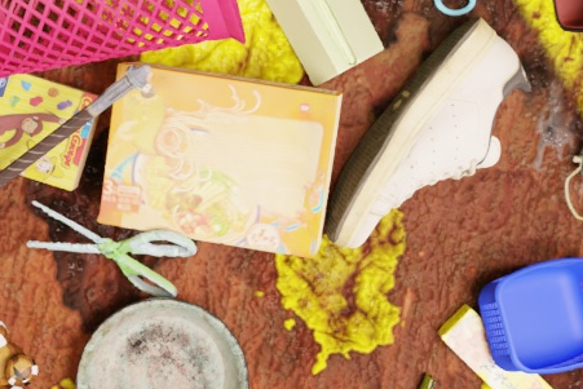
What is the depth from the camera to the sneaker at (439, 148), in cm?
107.1
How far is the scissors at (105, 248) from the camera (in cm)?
105.5
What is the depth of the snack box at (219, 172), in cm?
105.4
